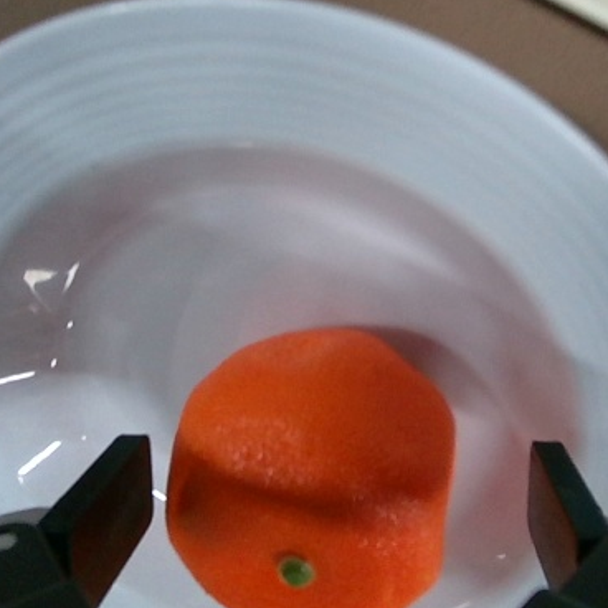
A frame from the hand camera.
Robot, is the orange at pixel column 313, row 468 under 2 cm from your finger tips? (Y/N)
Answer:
N.
